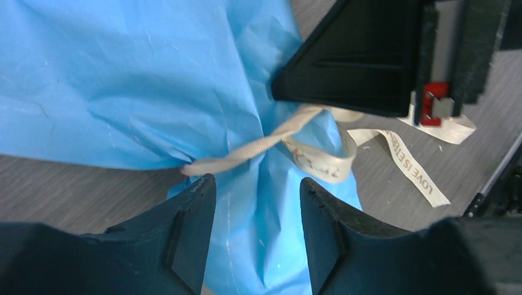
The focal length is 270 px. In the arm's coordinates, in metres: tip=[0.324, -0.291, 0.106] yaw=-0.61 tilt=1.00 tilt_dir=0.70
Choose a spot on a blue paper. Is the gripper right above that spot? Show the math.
Blue paper: pixel (135, 76)
Spot straight below the gripper: (251, 180)
Offset right in the picture ≈ -0.064 m
Offset up in the picture ≈ 0.049 m
Picture right, in the arm's axes = (cos(yaw), sin(yaw)) = (cos(-0.61), sin(-0.61)) = (0.820, -0.573)
Picture up, in the arm's axes = (-sin(yaw), cos(yaw)) = (0.573, 0.820)
Move = offset right × picture right + offset up × picture up = -0.064 × (0.820, -0.573) + 0.049 × (0.573, 0.820) = (-0.024, 0.077) m
New position = tip + move = (0.324, -0.291) + (-0.024, 0.077) = (0.300, -0.214) m
Distance to move = √((-0.024)² + 0.077²) = 0.081 m
Lined up (within 0.02 m)? 0.081 ≥ 0.02, so no
